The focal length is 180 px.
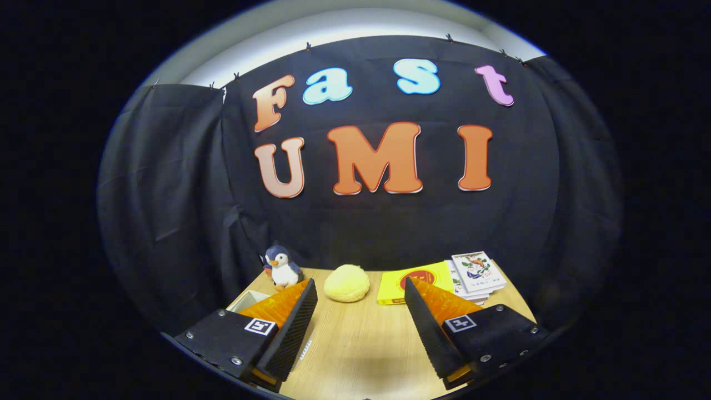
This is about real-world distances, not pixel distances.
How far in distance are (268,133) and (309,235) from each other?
0.639 metres

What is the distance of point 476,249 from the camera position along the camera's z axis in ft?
2.316

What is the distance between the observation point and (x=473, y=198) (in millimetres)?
645

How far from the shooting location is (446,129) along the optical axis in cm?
58.6

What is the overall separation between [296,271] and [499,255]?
944 millimetres

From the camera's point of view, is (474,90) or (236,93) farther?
(236,93)

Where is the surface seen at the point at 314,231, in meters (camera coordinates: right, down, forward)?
(-0.232, 0.139, 0.872)

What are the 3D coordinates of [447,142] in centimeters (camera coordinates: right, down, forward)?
(33.2, -28.4, 60.1)

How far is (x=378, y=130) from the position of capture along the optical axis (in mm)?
645

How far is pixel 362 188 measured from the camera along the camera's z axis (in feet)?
2.417

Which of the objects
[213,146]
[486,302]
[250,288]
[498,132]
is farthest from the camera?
[213,146]

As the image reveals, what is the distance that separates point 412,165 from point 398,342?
27.40 inches

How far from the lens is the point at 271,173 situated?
82.1 cm

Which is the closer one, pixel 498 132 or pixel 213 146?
pixel 498 132

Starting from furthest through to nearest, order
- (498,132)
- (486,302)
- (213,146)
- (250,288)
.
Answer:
(213,146), (250,288), (498,132), (486,302)

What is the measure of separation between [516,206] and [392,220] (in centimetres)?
59.7

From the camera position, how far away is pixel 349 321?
0.487 metres

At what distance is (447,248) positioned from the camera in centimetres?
73.4

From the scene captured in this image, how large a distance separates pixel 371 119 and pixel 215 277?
4.224ft

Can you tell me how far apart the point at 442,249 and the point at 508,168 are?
1.667 feet

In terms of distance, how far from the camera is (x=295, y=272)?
66.9 centimetres

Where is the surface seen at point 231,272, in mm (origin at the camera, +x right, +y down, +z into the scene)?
(-790, 457, 841)

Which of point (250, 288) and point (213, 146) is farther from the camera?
point (213, 146)
